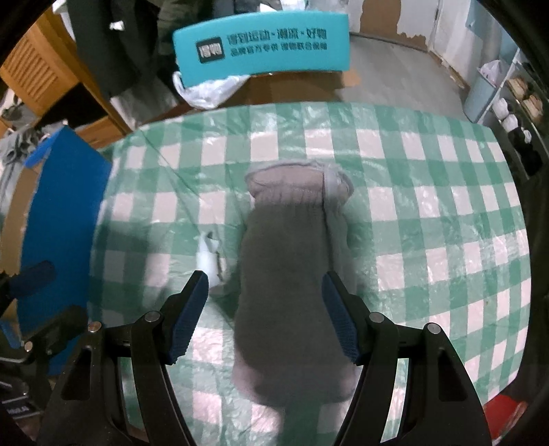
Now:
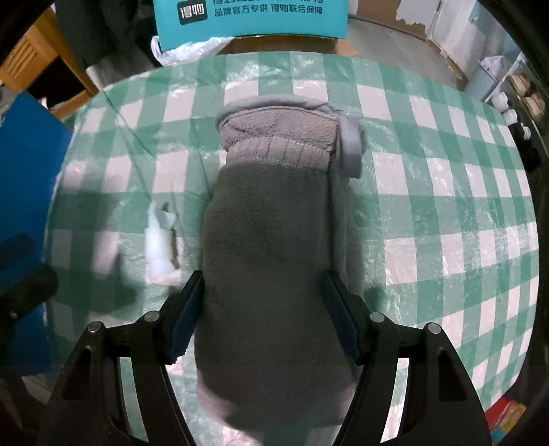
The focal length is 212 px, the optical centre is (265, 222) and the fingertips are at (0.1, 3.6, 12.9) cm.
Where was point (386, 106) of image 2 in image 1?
[380, 146]
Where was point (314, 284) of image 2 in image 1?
[318, 291]
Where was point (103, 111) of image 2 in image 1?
[144, 150]
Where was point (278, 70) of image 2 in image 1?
[292, 121]
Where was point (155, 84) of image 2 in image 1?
[190, 130]
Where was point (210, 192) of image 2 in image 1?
[244, 224]
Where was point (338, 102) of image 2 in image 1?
[340, 147]
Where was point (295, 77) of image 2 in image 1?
[306, 127]
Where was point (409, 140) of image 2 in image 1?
[399, 173]
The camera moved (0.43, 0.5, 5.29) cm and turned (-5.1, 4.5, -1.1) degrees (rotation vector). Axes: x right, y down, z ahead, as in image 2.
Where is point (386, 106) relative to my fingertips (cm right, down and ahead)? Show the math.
Match in image 1: (380, 146)
Lens distortion: too large to triangulate
Depth ≈ 14.9 cm
Right of the camera ≈ 11.0 cm
Down from the camera ≈ -10.5 cm
From the fingertips = (right, down, depth) − fingertips = (11.0, -10.5, 14.9) − (0.1, 3.6, 12.9) = (10.9, -14.1, 2.0) cm
Between the fingers? no
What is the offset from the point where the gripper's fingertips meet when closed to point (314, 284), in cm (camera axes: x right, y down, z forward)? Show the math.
Match in image 1: (318, 291)
Lens distortion: too large to triangulate
Depth ≈ 9.7 cm
Right of the camera ≈ 2.4 cm
Down from the camera ≈ 3.0 cm
From the fingertips = (right, down, depth) − fingertips = (2.4, 3.0, 9.7) − (0.1, 3.6, 12.9) = (2.3, -0.6, -3.2) cm
Between the fingers? maybe
